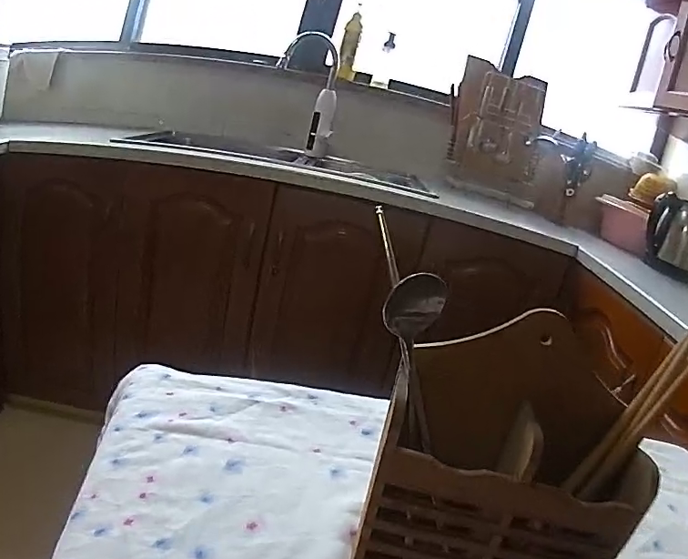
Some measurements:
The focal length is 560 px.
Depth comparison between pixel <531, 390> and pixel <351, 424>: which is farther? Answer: pixel <351, 424>
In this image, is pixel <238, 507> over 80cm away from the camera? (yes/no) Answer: no
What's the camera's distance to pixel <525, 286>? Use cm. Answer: about 126cm
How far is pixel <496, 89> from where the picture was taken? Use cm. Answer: about 151cm
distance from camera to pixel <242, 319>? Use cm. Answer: about 129cm
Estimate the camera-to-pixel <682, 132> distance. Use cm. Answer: about 163cm
